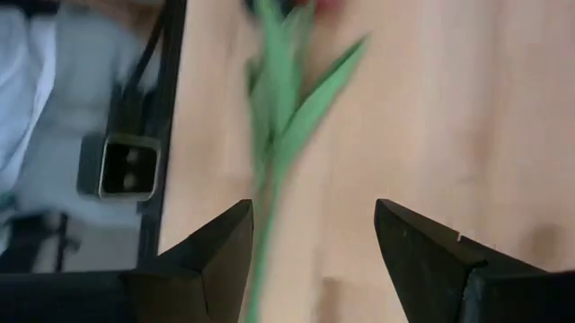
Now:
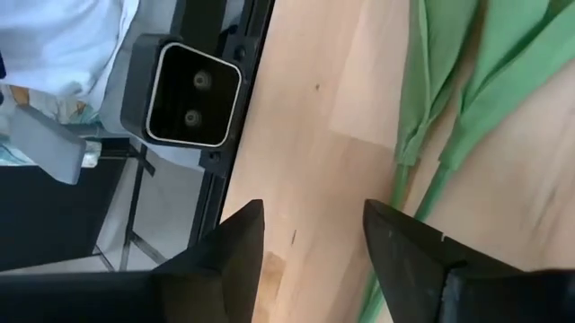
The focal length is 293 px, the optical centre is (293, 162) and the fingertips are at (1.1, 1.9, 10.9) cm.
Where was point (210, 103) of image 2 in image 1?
[140, 169]
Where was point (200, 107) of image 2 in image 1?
[134, 171]
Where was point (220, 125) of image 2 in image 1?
[149, 181]
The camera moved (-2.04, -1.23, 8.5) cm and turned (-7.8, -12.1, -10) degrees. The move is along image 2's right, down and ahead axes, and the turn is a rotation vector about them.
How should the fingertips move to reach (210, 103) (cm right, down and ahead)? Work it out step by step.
Same point in image 1: (140, 169)
Lens distortion: small
Without the rotation = (140, 169) rotated by (7.8, 12.1, 10) degrees = (215, 110)
Disparity in y = 110 - 103 = 7 px, too small to triangulate
Depth ≈ 14.2 cm
Right of the camera = (x - centre x) × depth / focal length = (210 - 293) × 14.2 / 293 = -4.0 cm
Down from the camera = (y - centre y) × depth / focal length = (103 - 162) × 14.2 / 293 = -2.9 cm
From the fingertips = (right, down, depth) - fingertips = (-4.0, -2.9, 14.2) - (1.1, 1.9, 10.9) = (-5.1, -4.8, 3.3) cm
Between the fingers? no
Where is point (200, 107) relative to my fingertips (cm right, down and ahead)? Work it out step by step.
Same point in image 1: (134, 171)
Lens distortion: small, but the parallax is too slight for a reliable depth
Depth ≈ 13.9 cm
Right of the camera = (x - centre x) × depth / focal length = (200 - 293) × 13.9 / 293 = -4.4 cm
Down from the camera = (y - centre y) × depth / focal length = (107 - 162) × 13.9 / 293 = -2.6 cm
From the fingertips = (right, down, depth) - fingertips = (-4.4, -2.6, 13.9) - (1.1, 1.9, 10.9) = (-5.5, -4.5, 3.0) cm
Between the fingers? no
